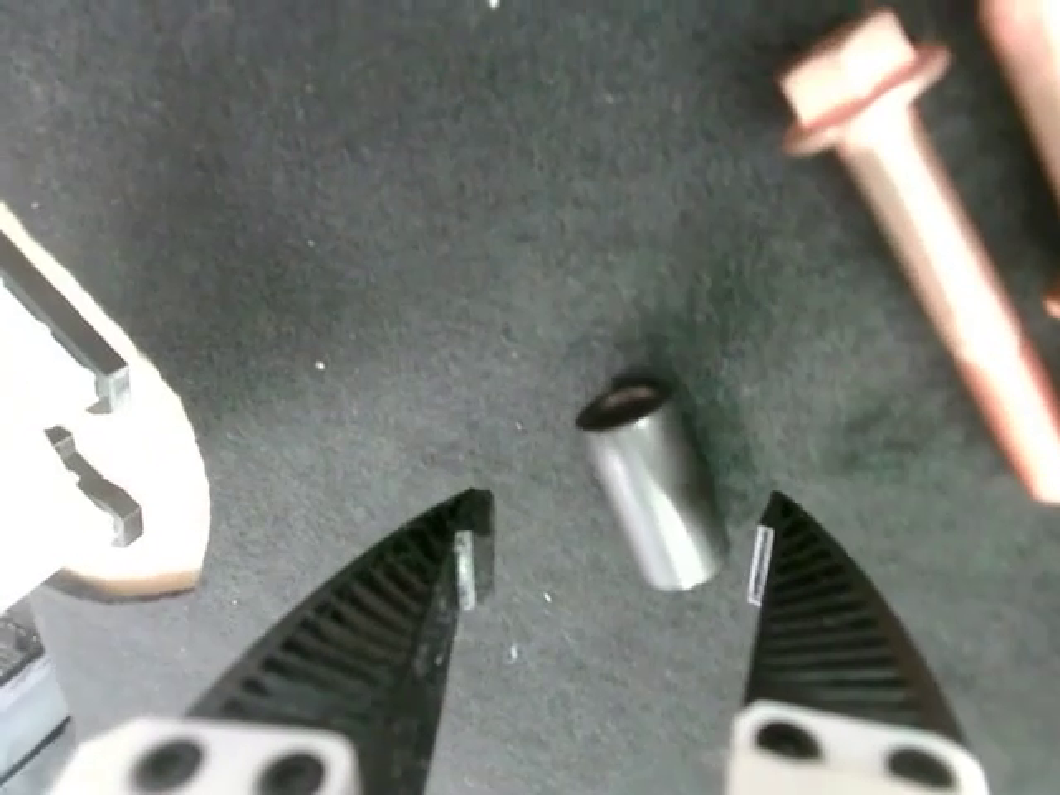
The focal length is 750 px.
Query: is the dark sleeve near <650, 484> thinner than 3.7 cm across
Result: Yes.
